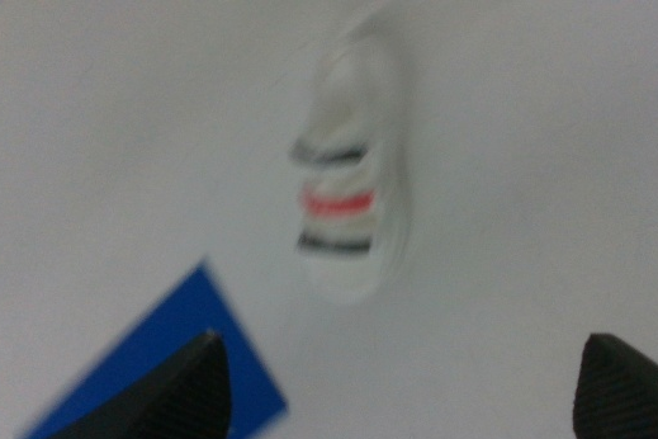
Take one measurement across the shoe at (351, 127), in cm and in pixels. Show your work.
True size ≈ 15.3 cm
Opposite edges: (350, 302), (353, 28)
Apparent size = √((353 − 350)² + (302 − 28)²) = 274 px
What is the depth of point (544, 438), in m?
0.275
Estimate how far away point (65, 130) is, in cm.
39.7
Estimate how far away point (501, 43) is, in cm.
29.2
